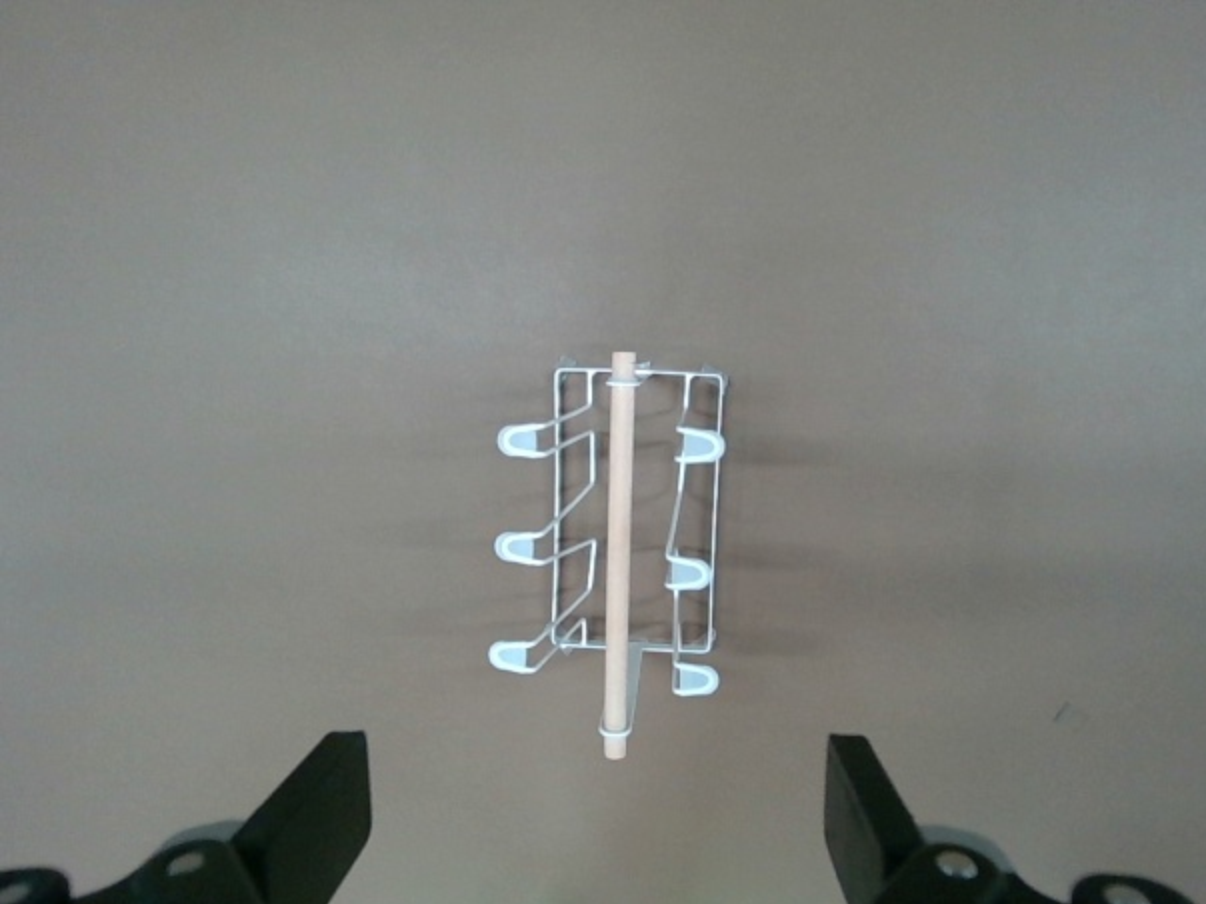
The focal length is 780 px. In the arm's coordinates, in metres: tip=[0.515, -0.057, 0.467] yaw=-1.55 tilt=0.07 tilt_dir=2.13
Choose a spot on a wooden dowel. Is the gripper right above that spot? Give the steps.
Wooden dowel: pixel (625, 361)
Going straight down, the gripper lands at: (667, 493)
Error right in the picture ≈ -0.016 m
Error up in the picture ≈ 0.100 m
Picture right, in the arm's axes = (cos(yaw), sin(yaw)) = (cos(-1.55), sin(-1.55)) = (0.021, -1.000)
Picture up, in the arm's axes = (-sin(yaw), cos(yaw)) = (1.000, 0.021)
Move = error right * picture right + error up * picture up = -0.016 * (0.021, -1.000) + 0.100 * (1.000, 0.021) = (0.100, 0.018) m
New position = tip + move = (0.515, -0.057) + (0.100, 0.018) = (0.615, -0.039) m
Distance to move = sqrt(0.100^2 + 0.018^2) = 0.102 m
Lined up (within 0.02 m)? 0.102 >= 0.02, so no
